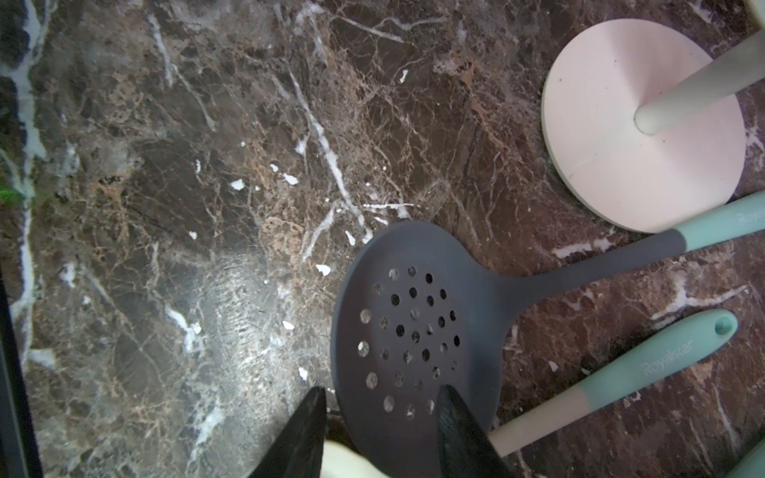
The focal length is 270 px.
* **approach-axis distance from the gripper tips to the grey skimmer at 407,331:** 0.028 meters.
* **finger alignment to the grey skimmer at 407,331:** Right 0.012 meters, up 0.003 meters.
